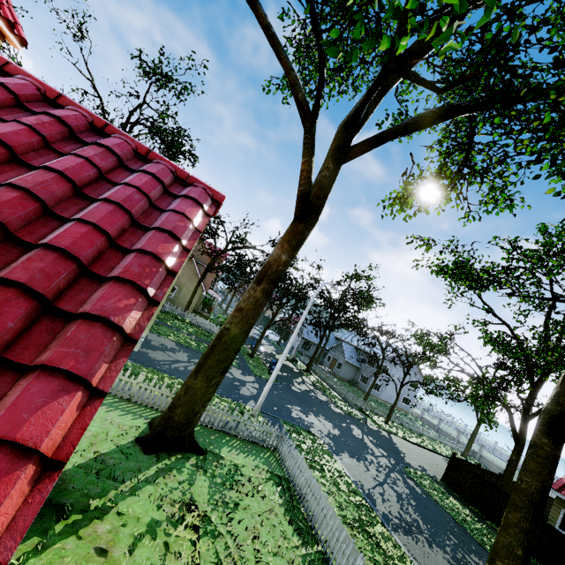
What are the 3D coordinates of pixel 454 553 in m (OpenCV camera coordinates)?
(7.34, 11.61, 12.08)

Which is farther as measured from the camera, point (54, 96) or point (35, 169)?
point (54, 96)

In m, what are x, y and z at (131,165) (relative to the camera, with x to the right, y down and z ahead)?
(-1.89, -1.47, 3.54)

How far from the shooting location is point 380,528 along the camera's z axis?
439 inches

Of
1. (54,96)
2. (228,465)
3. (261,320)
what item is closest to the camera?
(54,96)

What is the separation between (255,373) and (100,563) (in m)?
19.3

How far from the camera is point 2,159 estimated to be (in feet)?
8.28

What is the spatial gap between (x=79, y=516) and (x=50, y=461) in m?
6.19

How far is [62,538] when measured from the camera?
16.9 ft

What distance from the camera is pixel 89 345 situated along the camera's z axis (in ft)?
6.39

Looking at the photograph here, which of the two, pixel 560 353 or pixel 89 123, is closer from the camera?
pixel 89 123

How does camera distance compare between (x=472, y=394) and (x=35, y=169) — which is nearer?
(x=35, y=169)

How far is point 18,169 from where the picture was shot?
8.50ft

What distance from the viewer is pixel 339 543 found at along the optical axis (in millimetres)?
7879

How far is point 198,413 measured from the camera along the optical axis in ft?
30.6

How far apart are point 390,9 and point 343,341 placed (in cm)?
5526

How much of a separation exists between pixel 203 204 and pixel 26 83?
235cm

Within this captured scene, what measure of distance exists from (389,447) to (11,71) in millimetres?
28295

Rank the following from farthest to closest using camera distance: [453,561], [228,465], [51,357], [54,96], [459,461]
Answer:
[459,461]
[453,561]
[228,465]
[54,96]
[51,357]

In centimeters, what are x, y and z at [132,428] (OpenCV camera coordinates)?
(-484, 473, 914)

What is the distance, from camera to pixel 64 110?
3361mm

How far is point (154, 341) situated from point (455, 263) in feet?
60.0

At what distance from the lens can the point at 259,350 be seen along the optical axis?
33.1m
